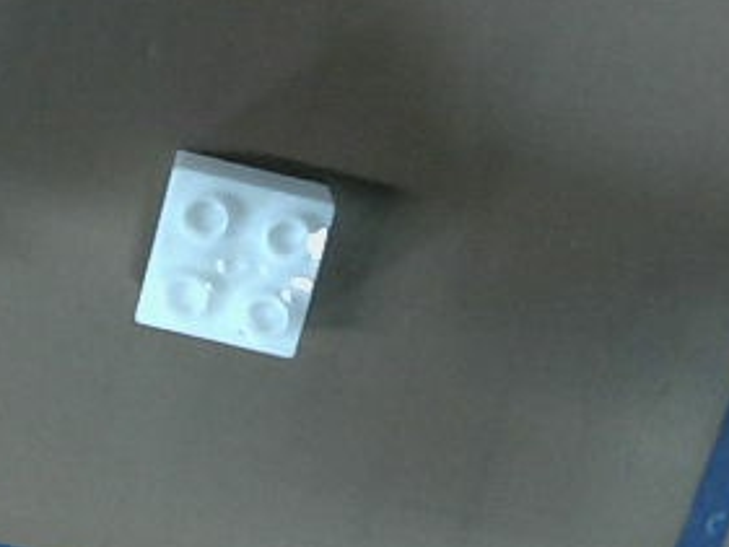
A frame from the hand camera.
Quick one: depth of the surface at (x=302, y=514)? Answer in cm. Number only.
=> 26.4
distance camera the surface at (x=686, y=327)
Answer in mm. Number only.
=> 260
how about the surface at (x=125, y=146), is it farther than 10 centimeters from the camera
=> yes
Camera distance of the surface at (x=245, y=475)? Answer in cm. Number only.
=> 26.0
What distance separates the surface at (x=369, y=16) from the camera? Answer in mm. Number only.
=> 236
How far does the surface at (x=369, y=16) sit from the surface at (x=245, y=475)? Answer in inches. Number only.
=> 4.0
